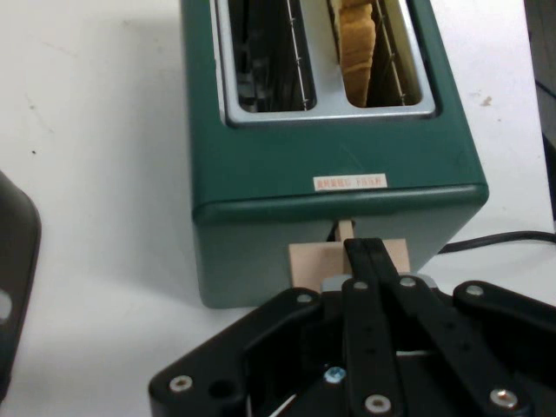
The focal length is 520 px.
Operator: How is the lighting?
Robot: The scene is brightly lit, with the white table looking nearly washed out in places.
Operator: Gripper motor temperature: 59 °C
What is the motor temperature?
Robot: 59 °C
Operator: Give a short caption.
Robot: Robot gripper at a kitchen appliance
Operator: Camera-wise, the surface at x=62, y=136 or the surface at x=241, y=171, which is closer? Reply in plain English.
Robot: In this photo, of the surface at x=62, y=136 and the surface at x=241, y=171, the one closer to the camera is the surface at x=241, y=171.
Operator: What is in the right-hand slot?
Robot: A slice of bread
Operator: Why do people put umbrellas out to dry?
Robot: Drying an umbrella before folding it helps prevent mould and musty smells.
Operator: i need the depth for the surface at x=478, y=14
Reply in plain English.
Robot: The surface at x=478, y=14 sits 499 millimetres from the camera.
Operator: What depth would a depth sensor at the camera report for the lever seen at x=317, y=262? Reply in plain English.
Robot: The lever seen at x=317, y=262 lies at roughly 211 millimetres from the camera.
